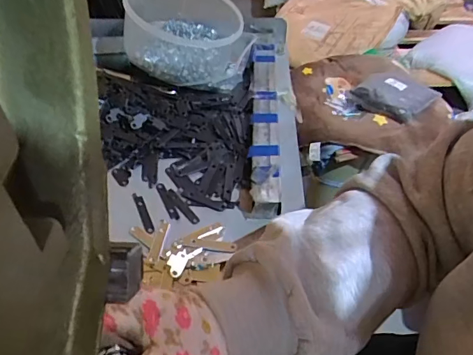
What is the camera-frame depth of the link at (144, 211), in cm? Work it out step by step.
Opposite edges: (135, 193), (150, 233)
Physical size across the view ≈ 4.2 cm
Apparent size = √((150 − 135)² + (233 − 193)²) = 43 px
Focal length ≈ 450 px
Distance = focal length × physical size ÷ apparent size = 450 × 4.2 ÷ 43 = 44.0 cm
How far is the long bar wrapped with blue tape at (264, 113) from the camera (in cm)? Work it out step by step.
Opposite edges: (260, 44), (265, 203)
Physical size across the view ≈ 19.0 cm
Apparent size = √((265 − 260)² + (203 − 44)²) = 159 px
Distance = focal length × physical size ÷ apparent size = 450 × 19.0 ÷ 159 = 53.8 cm
